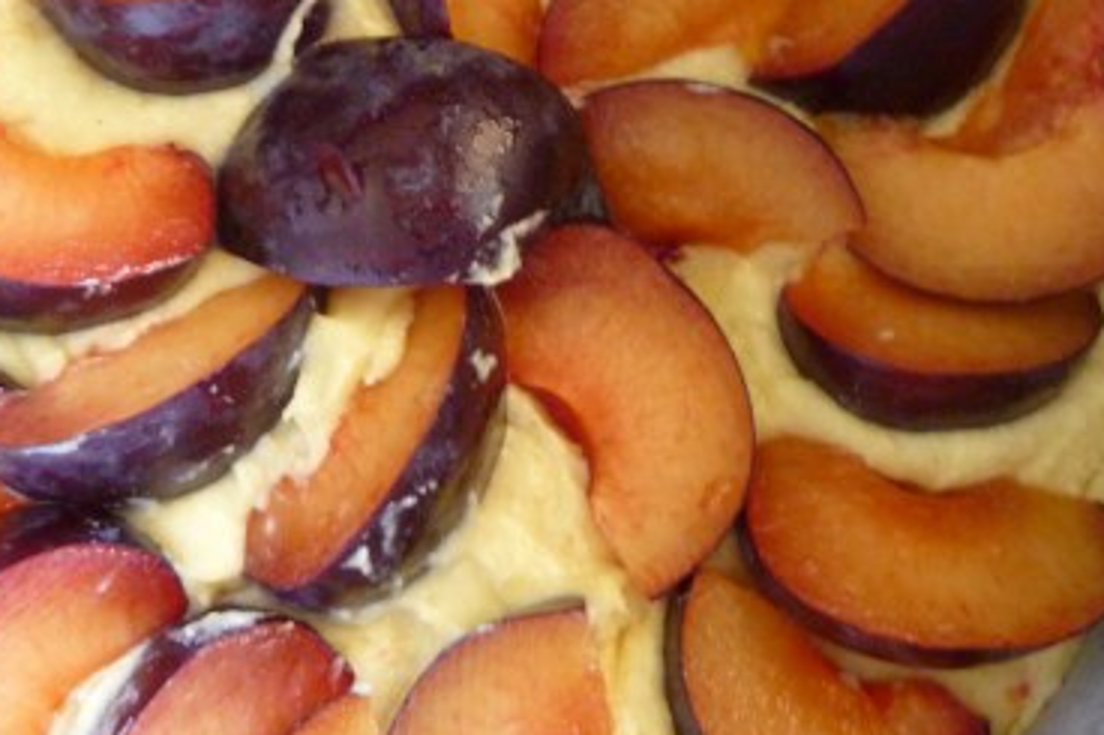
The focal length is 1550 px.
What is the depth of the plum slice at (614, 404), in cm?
24.0
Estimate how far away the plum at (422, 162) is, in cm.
24.1
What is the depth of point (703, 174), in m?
0.240
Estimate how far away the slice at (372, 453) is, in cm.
24.6
